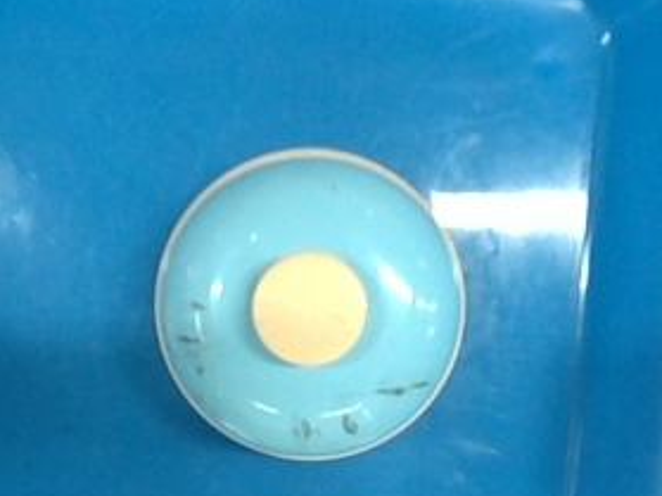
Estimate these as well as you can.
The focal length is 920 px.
Prompt: Tell me the distance from the camera to the surface at [425, 191].
Response: 20.4 cm

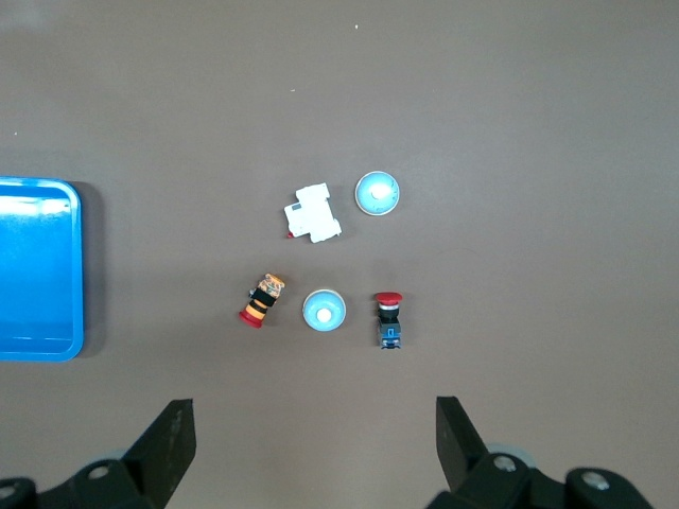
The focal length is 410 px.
Prompt: Tell me the distance from the camera to the surface at [580, 372].
Response: 64.0 cm

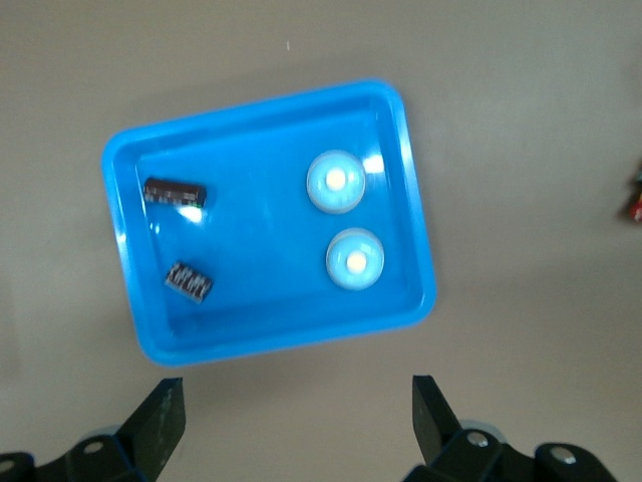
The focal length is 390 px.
Prompt: Tell me the distance from the camera to the surface at [495, 259].
Response: 44.0 cm

